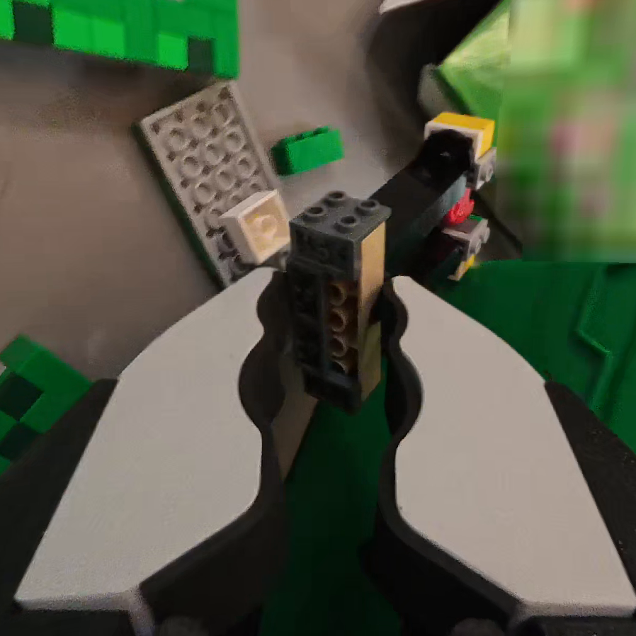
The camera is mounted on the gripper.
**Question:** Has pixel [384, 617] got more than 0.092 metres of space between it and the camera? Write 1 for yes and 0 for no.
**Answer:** 1

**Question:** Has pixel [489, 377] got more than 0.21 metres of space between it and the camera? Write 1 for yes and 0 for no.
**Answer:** 0

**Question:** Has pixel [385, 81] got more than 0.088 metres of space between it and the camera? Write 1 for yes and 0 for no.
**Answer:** 1

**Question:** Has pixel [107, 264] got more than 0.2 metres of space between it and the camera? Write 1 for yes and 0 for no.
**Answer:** 0

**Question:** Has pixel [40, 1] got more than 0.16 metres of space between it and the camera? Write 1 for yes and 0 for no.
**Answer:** 0

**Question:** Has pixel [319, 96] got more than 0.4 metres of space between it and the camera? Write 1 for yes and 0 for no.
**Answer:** 0

